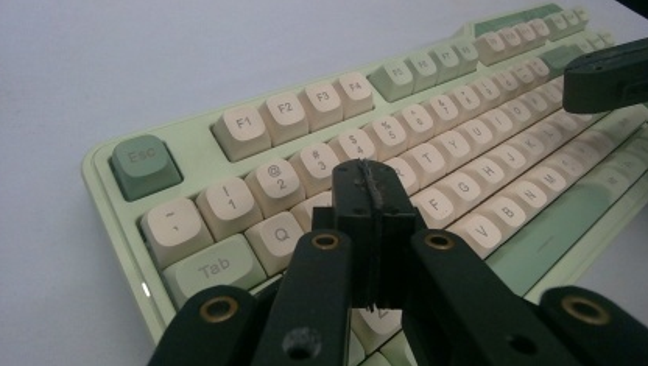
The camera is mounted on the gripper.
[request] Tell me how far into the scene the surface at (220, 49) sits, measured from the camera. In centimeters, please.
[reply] 21.2 centimeters.
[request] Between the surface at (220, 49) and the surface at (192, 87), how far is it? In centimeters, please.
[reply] 4.0 centimeters.
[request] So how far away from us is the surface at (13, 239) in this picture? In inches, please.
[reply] 5.0 inches.
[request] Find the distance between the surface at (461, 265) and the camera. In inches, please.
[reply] 2.5 inches.
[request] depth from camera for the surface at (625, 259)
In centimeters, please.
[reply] 18.2 centimeters.
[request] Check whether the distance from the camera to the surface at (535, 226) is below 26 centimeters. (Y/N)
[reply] Y.
